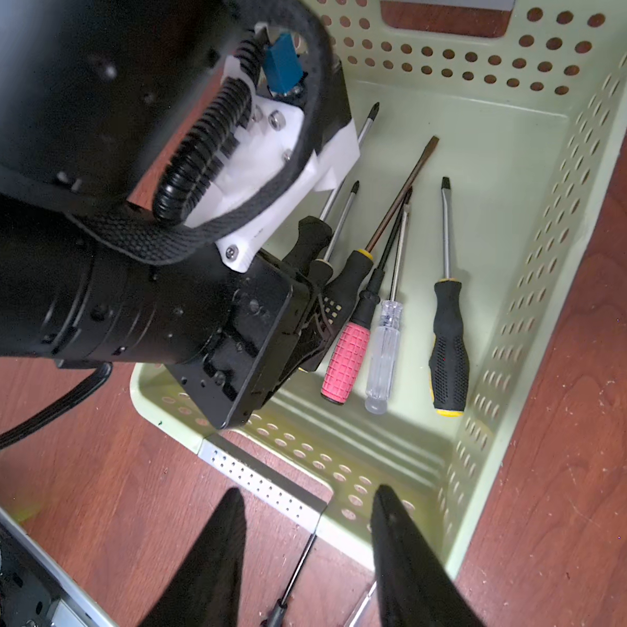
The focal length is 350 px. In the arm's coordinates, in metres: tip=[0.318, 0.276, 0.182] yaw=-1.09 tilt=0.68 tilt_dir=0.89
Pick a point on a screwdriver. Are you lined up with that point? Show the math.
Screwdriver: pixel (448, 362)
Going straight down, the gripper lands at: (387, 423)
Offset right in the picture ≈ 0.042 m
Offset up in the picture ≈ 0.040 m
Picture right, in the arm's axes = (cos(yaw), sin(yaw)) = (cos(-1.09), sin(-1.09)) = (0.462, -0.887)
Picture up, in the arm's axes = (-sin(yaw), cos(yaw)) = (0.887, 0.462)
Move = offset right * picture right + offset up * picture up = 0.042 * (0.462, -0.887) + 0.040 * (0.887, 0.462) = (0.055, -0.019) m
New position = tip + move = (0.318, 0.276) + (0.055, -0.019) = (0.373, 0.257) m
Length of the move = sqrt(0.055^2 + (-0.019)^2) = 0.058 m
Lined up (within 0.02 m)? 0.058 >= 0.02, so no
